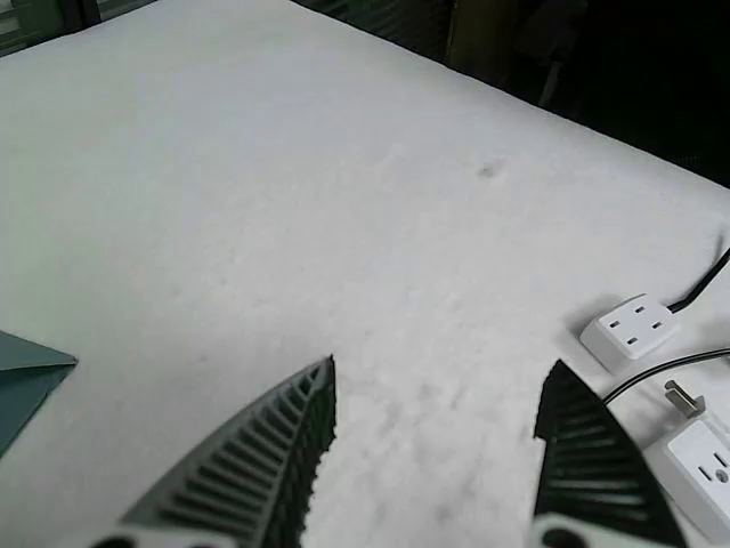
In this photo, of the point at (464,249) and the sockets at (631,324), the more distant one is the point at (464,249).
The distance from the camera to the point at (8,343) comes out to 9.5 inches.
Depth-wise, the point at (288,73) exceeds the point at (201,280) by 5.9 inches.
Of the point at (173,135) and the point at (582,353), the lower depth value goes to the point at (582,353).
From the viewpoint of this photo, the point at (436,285) is 11.8 inches away.
